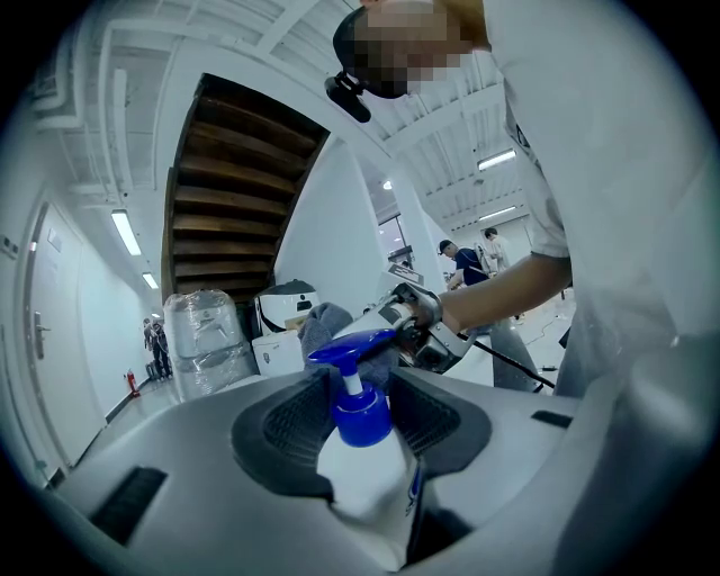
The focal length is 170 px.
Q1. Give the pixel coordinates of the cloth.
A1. column 323, row 325

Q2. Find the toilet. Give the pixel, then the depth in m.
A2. I can't find the toilet in this picture.

